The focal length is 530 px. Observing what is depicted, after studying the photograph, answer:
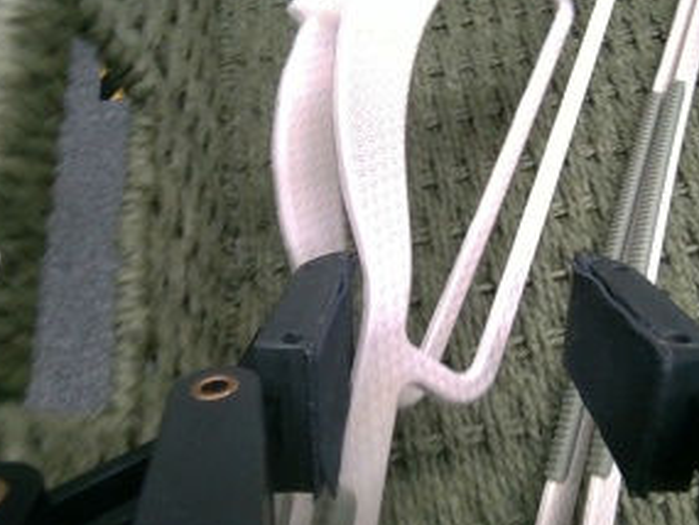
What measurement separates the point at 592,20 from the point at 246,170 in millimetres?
158

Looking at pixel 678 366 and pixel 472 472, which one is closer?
pixel 678 366

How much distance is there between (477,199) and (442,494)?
10.4 cm

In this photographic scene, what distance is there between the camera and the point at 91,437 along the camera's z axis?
3.83 inches

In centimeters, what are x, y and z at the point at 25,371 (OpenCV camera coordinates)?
(-4.6, 1.6, 8.1)

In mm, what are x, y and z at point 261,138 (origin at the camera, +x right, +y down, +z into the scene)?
(-35, -50, 220)

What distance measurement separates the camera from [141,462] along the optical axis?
6.6 centimetres

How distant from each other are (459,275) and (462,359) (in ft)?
0.096

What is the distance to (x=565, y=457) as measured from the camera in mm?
160

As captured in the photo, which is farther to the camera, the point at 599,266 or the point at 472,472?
the point at 472,472

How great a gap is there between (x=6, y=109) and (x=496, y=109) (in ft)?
0.570

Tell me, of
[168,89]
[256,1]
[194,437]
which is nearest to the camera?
[194,437]

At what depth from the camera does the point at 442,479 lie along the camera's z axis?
163 millimetres

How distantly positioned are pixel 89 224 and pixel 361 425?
1014 mm

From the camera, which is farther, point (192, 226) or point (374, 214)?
point (192, 226)

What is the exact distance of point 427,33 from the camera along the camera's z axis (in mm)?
232

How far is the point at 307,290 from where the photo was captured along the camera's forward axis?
8.6 cm

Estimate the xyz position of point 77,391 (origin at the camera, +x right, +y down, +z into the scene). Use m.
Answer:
(-0.407, 0.195, 0.848)

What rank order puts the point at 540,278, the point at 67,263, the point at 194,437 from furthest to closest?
1. the point at 67,263
2. the point at 540,278
3. the point at 194,437

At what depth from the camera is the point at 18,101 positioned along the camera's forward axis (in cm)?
8.6

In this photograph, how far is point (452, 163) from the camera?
205 mm

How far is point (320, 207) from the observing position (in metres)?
0.112

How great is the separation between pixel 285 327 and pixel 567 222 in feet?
0.480
